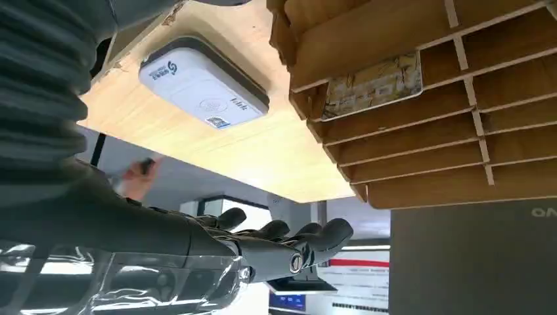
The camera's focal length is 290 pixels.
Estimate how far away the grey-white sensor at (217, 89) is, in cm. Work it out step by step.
Physical size ≈ 12.6 cm
Edge pixels: (153, 52), (261, 115)
Size in the image = sqrt((261 - 153)^2 + (115 - 52)^2) = 125 px
Depth = focal length * physical size / size in the image = 290 * 12.6 / 125 = 29.2 cm
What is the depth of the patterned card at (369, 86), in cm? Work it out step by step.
Physical size ≈ 5.3 cm
Edge pixels: (325, 99), (421, 72)
Size in the image = sqrt((421 - 325)^2 + (99 - 72)^2) = 100 px
Depth = focal length * physical size / size in the image = 290 * 5.3 / 100 = 15.4 cm
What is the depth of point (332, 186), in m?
0.670
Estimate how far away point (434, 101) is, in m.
0.187
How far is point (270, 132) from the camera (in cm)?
42.8
